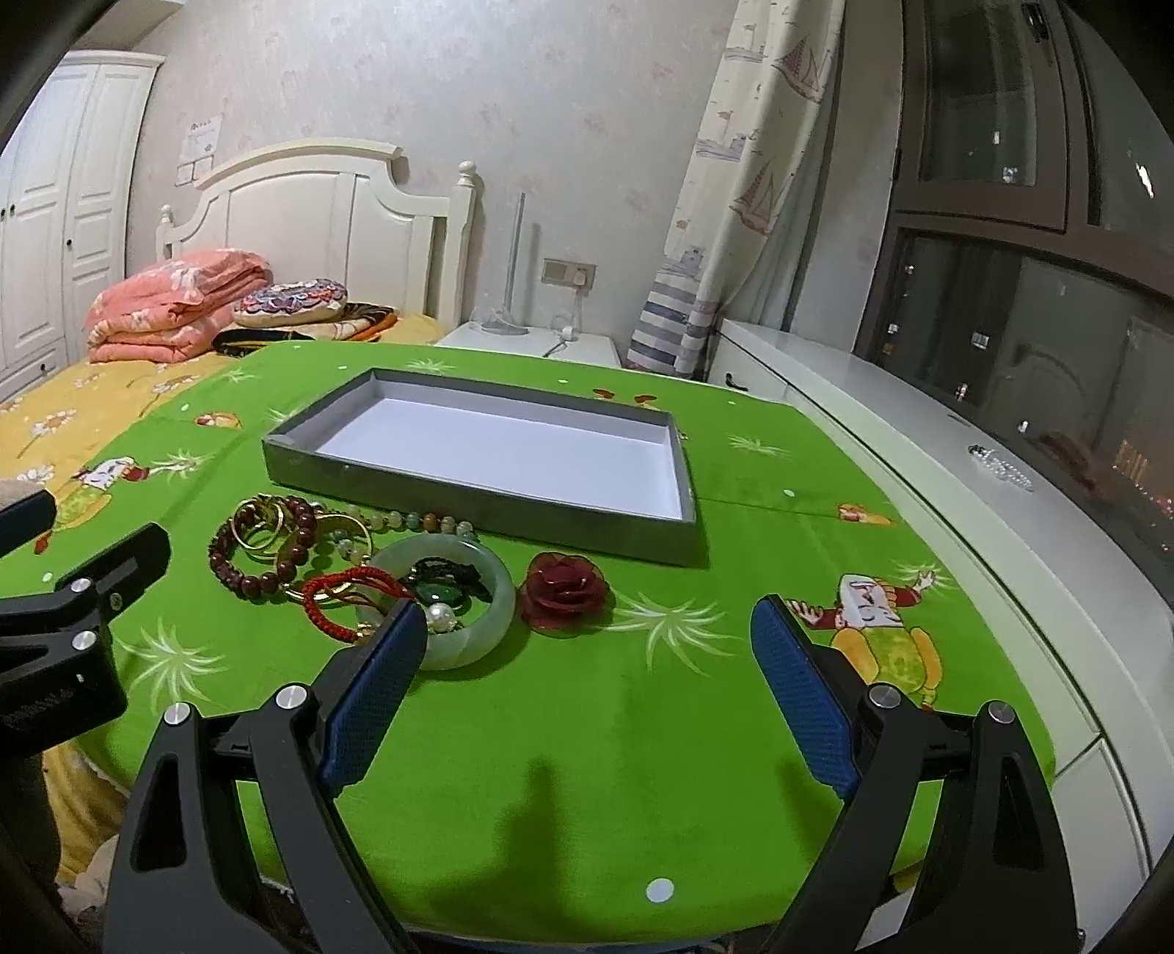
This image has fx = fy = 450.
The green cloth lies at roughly 6 inches from the camera.
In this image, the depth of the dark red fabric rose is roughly 8 inches.
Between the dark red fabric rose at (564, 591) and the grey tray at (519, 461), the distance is 6 inches.
